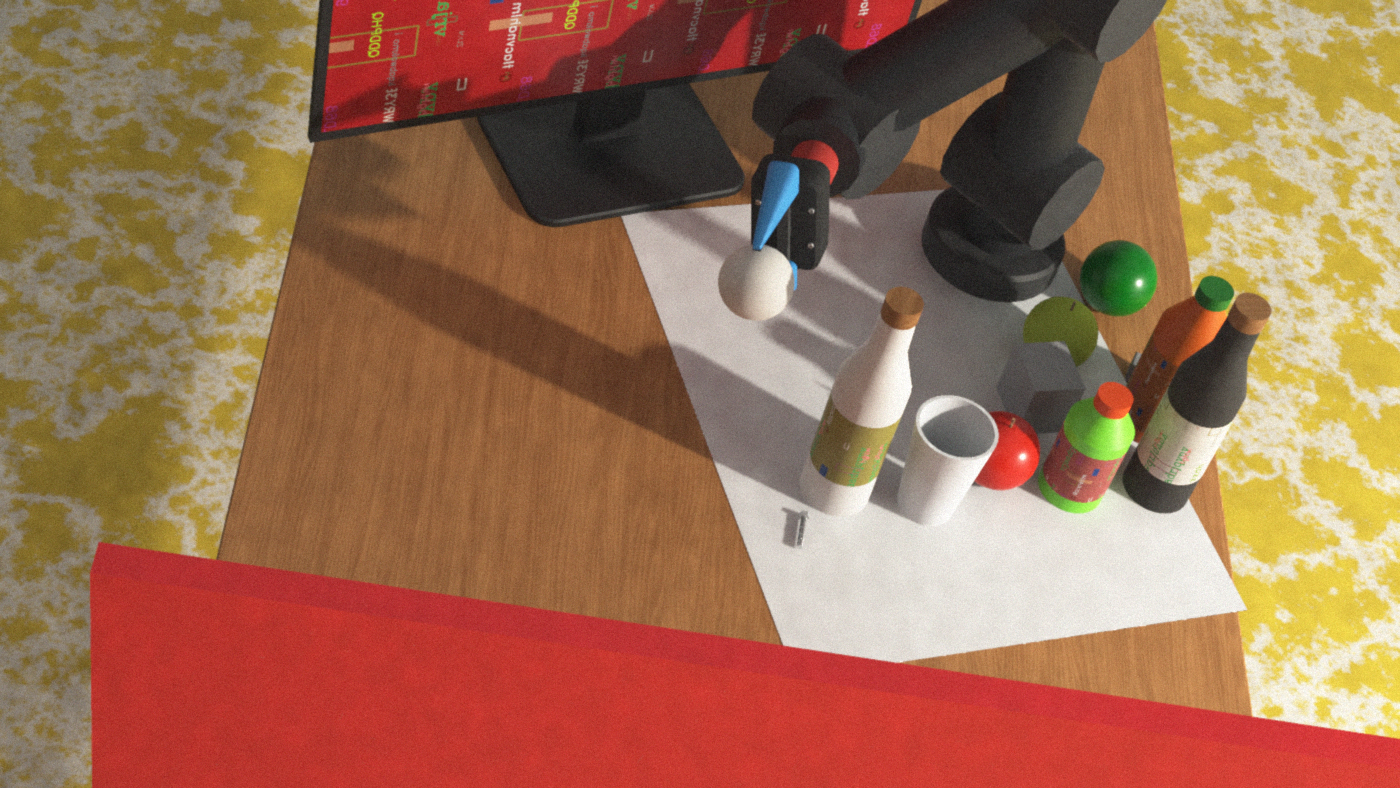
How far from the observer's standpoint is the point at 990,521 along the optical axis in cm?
191.9

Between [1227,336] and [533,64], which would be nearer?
[1227,336]

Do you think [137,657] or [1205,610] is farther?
[1205,610]

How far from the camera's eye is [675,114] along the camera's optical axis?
2.168 metres

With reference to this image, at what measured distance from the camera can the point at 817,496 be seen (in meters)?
1.880

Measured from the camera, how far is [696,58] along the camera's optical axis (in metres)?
2.078

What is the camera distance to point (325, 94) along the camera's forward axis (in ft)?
6.288

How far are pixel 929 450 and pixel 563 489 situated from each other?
0.299m

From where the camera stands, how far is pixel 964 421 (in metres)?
1.878

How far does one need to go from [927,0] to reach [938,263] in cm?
40.7

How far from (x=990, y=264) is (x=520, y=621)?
1002mm

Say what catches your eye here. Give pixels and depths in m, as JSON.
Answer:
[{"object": "cup", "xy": [944, 457], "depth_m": 1.823}, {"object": "block", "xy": [1040, 384], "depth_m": 1.954}]

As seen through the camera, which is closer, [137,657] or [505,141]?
[137,657]

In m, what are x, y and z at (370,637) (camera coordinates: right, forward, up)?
(-0.170, 1.170, -0.125)

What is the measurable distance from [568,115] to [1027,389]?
51.2cm

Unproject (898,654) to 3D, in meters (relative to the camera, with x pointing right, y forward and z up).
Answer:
(0.158, 1.808, -0.207)

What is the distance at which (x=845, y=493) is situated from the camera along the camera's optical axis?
73.50 inches

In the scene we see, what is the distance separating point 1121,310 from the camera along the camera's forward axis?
2.079 m
